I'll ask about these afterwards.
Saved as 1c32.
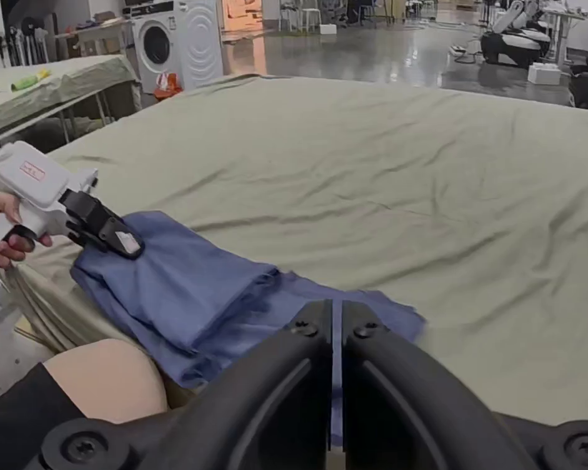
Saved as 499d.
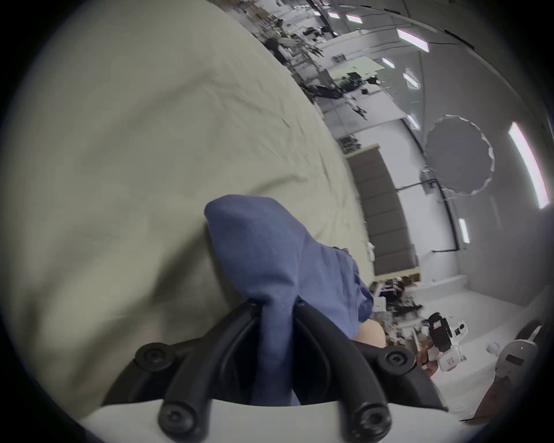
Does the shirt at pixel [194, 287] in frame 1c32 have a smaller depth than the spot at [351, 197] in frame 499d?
Yes.
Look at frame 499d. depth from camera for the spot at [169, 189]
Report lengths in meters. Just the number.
0.10
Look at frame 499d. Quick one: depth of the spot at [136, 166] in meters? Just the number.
0.08
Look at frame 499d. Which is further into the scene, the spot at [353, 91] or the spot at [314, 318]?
spot at [353, 91]
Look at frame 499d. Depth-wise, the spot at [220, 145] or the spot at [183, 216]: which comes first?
spot at [183, 216]
